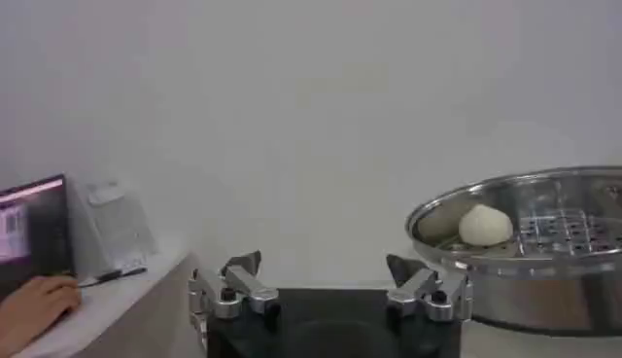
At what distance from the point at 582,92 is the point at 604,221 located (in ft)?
1.05

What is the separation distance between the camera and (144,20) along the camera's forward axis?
68.2 centimetres

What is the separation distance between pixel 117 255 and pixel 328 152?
21.56 inches

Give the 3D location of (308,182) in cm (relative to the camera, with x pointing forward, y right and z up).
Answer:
(71.6, -0.1, -0.7)

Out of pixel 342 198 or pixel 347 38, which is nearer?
pixel 347 38

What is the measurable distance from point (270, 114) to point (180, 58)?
22.9 cm

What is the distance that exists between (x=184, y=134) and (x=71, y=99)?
0.28 meters

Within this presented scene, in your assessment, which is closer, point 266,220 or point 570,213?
point 570,213

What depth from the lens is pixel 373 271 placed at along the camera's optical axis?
2.440ft

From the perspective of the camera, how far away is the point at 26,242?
29.83 inches

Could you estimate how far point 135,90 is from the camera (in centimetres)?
71.4

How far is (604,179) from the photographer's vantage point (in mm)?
426

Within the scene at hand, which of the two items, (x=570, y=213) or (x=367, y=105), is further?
(x=367, y=105)

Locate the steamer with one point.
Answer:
(544, 255)

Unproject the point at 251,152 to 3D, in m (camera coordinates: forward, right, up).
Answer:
(0.714, -0.128, 0.060)

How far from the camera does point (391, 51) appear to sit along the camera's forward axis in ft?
2.10

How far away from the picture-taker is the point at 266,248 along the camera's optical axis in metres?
0.76

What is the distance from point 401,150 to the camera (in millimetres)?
680
